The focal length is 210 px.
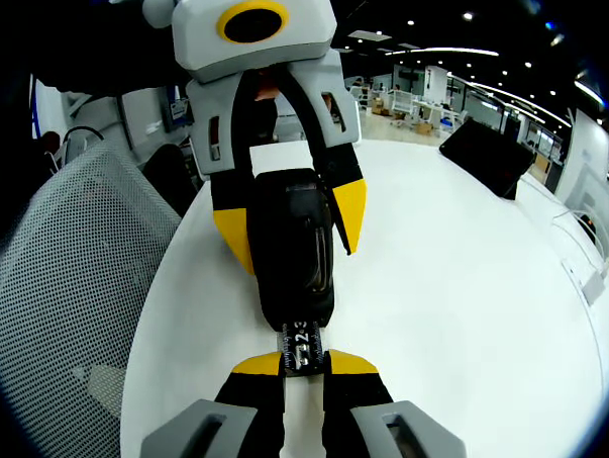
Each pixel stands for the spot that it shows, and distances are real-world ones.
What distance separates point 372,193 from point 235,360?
24.0cm

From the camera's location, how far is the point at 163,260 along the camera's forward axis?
0.192m

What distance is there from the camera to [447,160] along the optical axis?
0.403m

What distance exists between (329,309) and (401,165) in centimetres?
32.1

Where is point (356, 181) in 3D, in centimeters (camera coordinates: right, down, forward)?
(3.1, -2.9, 12.4)

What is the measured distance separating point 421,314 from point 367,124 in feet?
13.056

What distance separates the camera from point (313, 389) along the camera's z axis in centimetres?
10.0

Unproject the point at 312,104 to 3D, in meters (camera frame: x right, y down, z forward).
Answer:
(0.005, -0.072, 0.109)

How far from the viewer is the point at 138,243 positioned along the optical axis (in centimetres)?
19.9

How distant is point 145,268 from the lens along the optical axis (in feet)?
0.649

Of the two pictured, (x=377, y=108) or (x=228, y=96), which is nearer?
(x=228, y=96)

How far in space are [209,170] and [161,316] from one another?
127mm

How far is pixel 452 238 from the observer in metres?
0.198

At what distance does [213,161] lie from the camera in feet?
0.379

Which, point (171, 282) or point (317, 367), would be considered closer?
point (317, 367)

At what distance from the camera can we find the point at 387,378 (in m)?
0.101
